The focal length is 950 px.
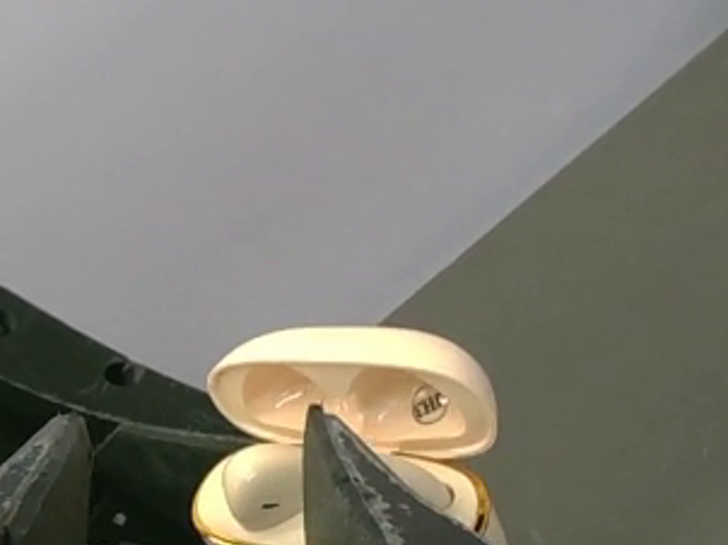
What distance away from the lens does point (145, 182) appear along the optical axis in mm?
632

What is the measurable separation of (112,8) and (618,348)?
0.37m

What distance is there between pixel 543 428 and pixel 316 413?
42.4 cm

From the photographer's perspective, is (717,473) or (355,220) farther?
(355,220)

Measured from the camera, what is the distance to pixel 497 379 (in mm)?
593

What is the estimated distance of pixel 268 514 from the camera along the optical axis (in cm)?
15.9

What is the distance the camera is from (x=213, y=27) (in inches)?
24.74

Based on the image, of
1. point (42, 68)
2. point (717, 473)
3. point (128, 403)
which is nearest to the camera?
point (128, 403)

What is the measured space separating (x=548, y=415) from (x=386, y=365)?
0.42 metres

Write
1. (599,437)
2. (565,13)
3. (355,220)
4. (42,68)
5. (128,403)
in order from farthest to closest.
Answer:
(565,13) → (355,220) → (42,68) → (599,437) → (128,403)

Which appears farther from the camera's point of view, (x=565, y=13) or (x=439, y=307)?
(x=565, y=13)

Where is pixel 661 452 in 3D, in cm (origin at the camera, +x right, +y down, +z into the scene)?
(14.8, 9.1, 50.0)

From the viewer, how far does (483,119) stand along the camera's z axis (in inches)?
29.85

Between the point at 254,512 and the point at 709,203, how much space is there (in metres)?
0.54

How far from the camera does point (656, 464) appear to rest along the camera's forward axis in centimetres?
49.5

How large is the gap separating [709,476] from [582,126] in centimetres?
39.7

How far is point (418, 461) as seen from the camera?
158 mm

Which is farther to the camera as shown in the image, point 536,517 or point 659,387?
point 659,387

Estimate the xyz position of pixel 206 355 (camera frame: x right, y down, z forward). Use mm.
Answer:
(-117, 61, 690)

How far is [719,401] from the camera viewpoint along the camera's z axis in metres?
0.51

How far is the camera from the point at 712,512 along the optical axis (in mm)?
460

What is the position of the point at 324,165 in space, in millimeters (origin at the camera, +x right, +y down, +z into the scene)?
(-31, -78, 698)

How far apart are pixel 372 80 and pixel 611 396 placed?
29.1cm
